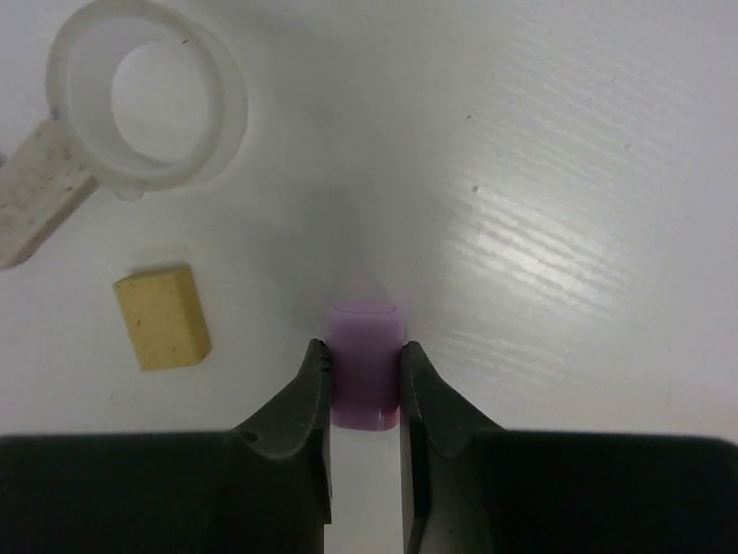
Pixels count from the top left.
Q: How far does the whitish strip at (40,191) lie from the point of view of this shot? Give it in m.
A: 0.138 m
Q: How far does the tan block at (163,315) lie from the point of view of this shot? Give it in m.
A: 0.146 m
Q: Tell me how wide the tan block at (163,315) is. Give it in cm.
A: 2.4 cm
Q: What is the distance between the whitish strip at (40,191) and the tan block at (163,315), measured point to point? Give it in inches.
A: 2.1 in
